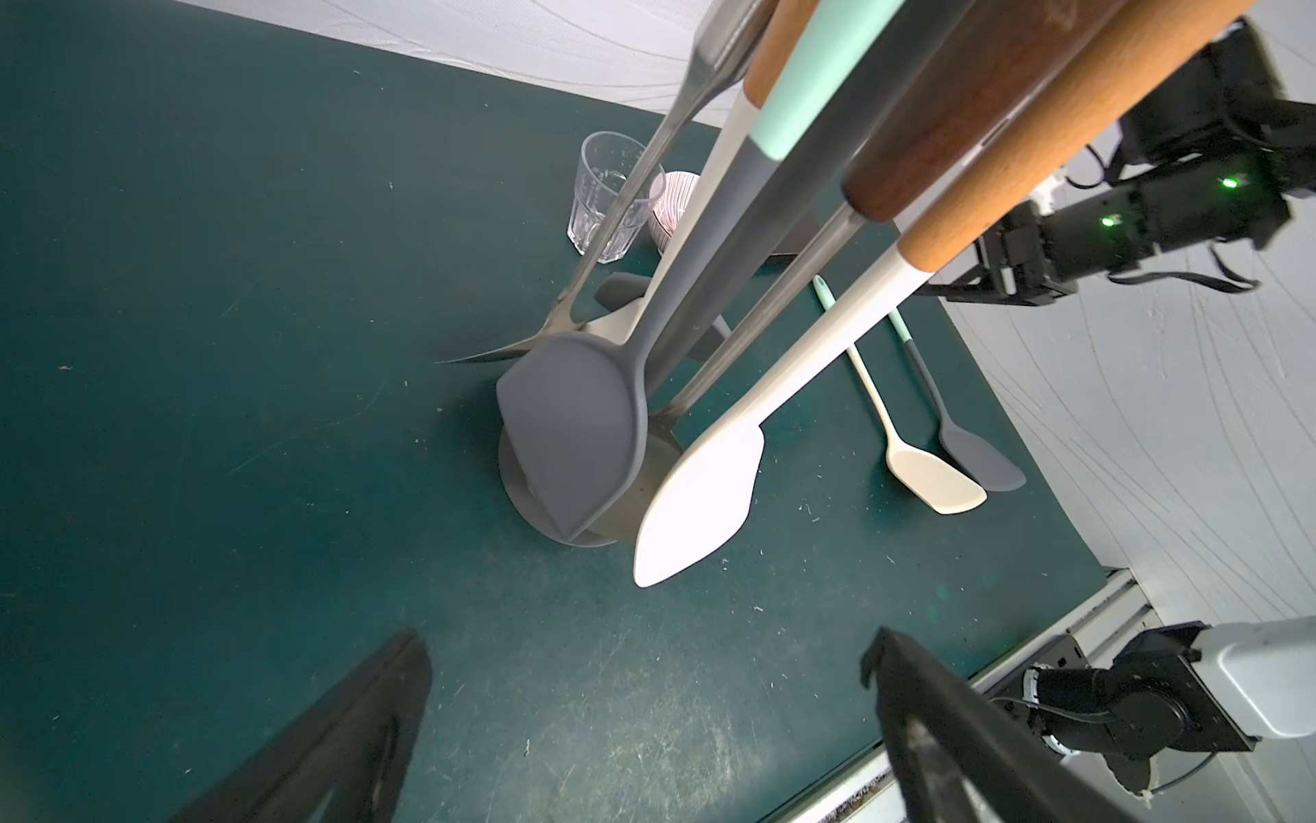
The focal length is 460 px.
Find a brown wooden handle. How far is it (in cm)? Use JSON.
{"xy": [1012, 41], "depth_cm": 8.3}
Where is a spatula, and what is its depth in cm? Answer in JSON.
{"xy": [1153, 32], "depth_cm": 8.4}
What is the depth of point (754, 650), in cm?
36.6
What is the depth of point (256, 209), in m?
0.36
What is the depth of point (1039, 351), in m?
0.68
